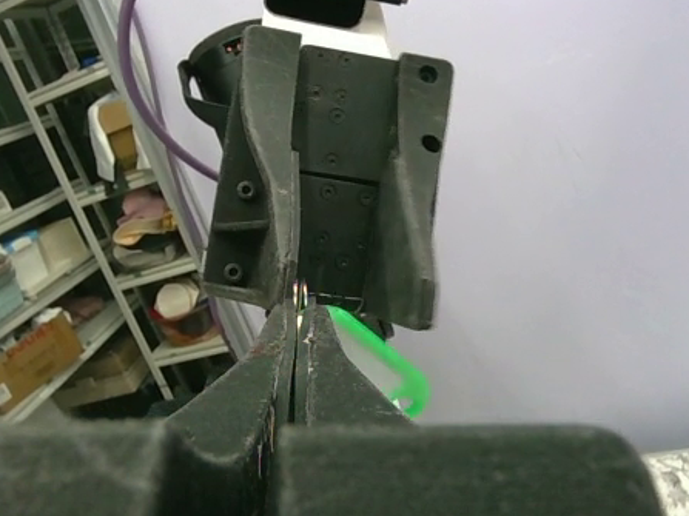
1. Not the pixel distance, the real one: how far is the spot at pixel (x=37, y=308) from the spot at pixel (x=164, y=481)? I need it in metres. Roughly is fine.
Roughly 2.58 m in a straight line.
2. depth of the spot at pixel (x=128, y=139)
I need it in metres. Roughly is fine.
I'd estimate 2.33 m.
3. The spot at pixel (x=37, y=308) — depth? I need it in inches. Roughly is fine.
I'd say 91 in.
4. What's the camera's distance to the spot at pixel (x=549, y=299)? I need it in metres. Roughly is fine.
Depth: 0.77 m.
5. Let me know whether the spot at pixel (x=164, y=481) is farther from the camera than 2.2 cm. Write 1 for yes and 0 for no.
1
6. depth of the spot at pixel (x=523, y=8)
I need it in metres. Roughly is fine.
0.64 m or so.
